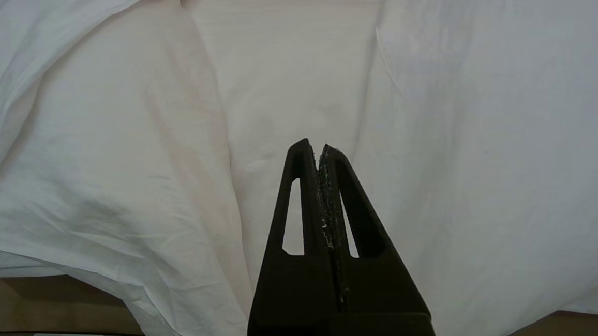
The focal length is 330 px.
Operator: How far into the scene is point (589, 82), counting from the camera? Give it in inches. Return JSON.
Robot: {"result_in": 10.8}
Operator: distance from camera to point (278, 123)? Give it in inches. Return JSON.
Robot: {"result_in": 12.5}
Operator: closer one? point (245, 41) / point (504, 300)
Return JSON.
Robot: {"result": "point (504, 300)"}
Operator: I want to know how far point (49, 156) is from the camera. Give it in inches. Return JSON.
Robot: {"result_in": 9.0}
Operator: If you stretched a string from point (120, 205) straight to point (245, 41), how long would it be? Give it in inches. Return JSON.
Robot: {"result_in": 8.5}
Operator: How long would a straight line from point (278, 123) to point (504, 300) be? Give it in inches. Return JSON.
Robot: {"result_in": 9.5}
